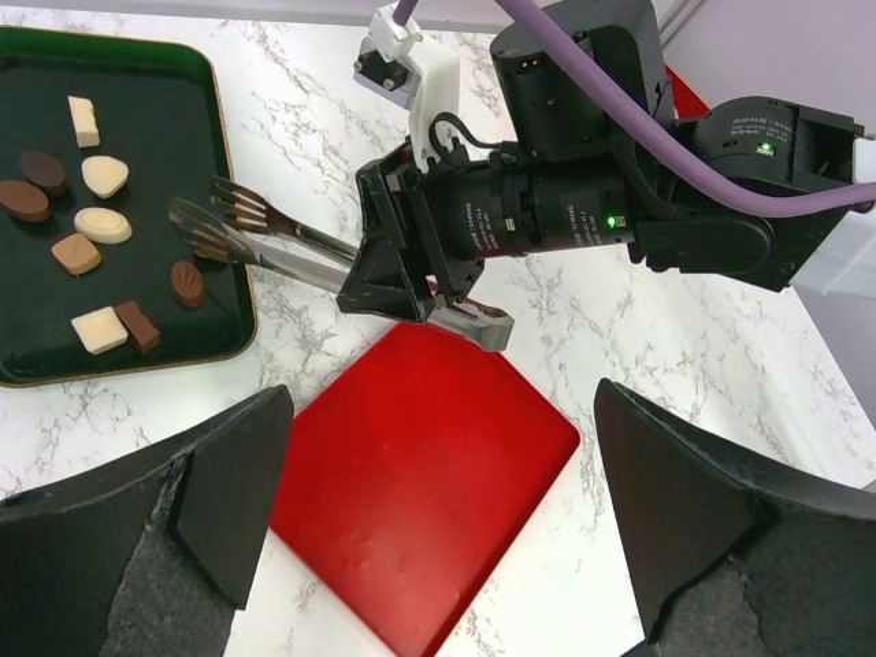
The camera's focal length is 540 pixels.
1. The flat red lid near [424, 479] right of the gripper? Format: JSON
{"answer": false}
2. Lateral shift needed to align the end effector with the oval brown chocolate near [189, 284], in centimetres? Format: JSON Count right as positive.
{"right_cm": -19.8}
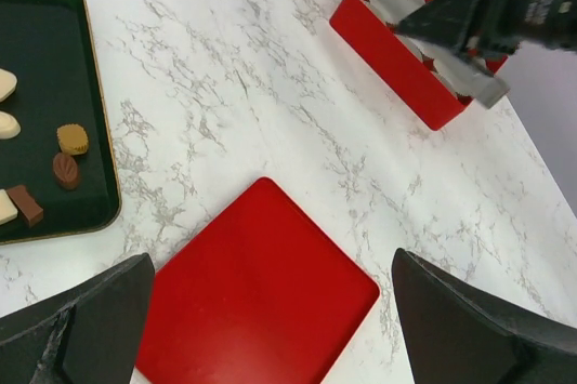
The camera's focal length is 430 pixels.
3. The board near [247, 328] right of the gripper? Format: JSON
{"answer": false}
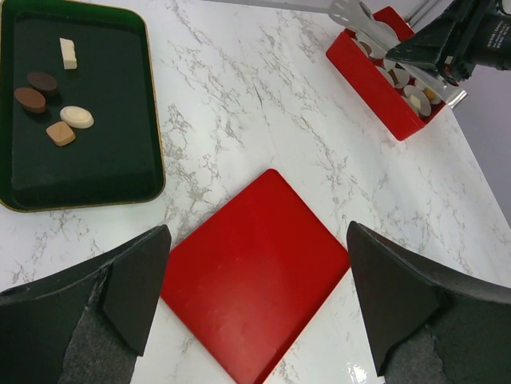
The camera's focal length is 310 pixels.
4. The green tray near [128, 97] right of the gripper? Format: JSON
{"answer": false}
